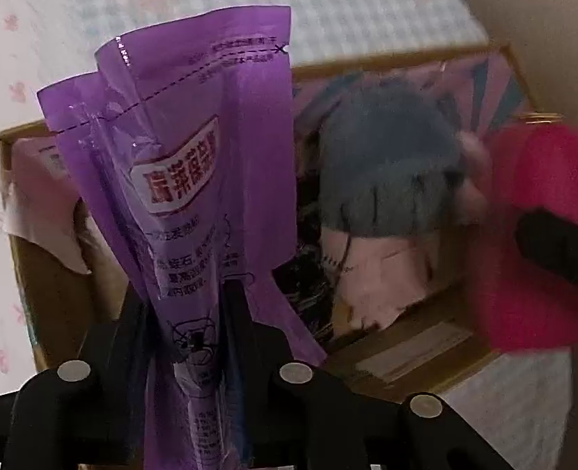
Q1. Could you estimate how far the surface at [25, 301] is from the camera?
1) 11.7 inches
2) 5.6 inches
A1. 2

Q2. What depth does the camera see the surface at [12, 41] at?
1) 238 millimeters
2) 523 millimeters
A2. 1

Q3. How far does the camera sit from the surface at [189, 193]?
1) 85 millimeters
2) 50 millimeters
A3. 1

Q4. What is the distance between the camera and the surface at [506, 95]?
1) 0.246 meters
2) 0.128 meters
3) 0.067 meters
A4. 1

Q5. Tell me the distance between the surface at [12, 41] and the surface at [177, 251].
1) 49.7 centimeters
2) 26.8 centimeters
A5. 2

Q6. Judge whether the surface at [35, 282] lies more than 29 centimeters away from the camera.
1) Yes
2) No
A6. 2

